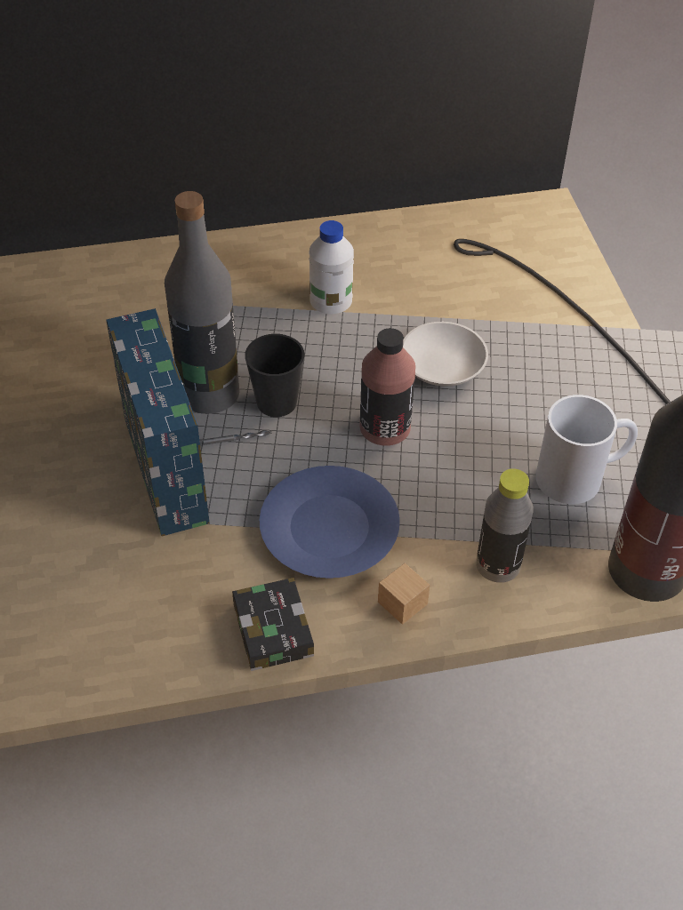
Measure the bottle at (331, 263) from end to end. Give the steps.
Actual size ≈ 12.9 cm
Endpoints: (331, 220), (331, 313)
Apparent size = 313 - 220 = 93 px
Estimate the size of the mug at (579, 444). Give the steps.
Actual size ≈ 12.6 cm
Endpoints: (547, 495), (606, 405)
Apparent size = √((606 - 547)² + (495 - 405)²) = 108 px
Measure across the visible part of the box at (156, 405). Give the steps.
Actual size ≈ 25.3 cm
Endpoints: (128, 314), (193, 527)
Apparent size = √((193 - 128)² + (527 - 314)²) = 223 px
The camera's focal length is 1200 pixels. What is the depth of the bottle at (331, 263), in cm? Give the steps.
Distance = focal length × actual size / apparent size = 1200 × 12.9 / 93 = 166.5 cm
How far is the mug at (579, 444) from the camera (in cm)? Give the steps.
Distance = focal length × actual size / apparent size = 1200 × 12.6 / 108 = 140.0 cm
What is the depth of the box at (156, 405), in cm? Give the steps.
Distance = focal length × actual size / apparent size = 1200 × 25.3 / 223 = 136.1 cm
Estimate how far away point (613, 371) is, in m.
1.55
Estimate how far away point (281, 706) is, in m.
1.93
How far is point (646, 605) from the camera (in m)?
1.32
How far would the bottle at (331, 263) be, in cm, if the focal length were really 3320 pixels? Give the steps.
Distance = focal length × actual size / apparent size = 3320 × 12.9 / 93 = 460.5 cm
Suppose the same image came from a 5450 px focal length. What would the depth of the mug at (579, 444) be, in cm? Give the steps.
Distance = focal length × actual size / apparent size = 5450 × 12.6 / 108 = 635.8 cm
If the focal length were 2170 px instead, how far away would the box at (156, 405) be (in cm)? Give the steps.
Distance = focal length × actual size / apparent size = 2170 × 25.3 / 223 = 246.2 cm
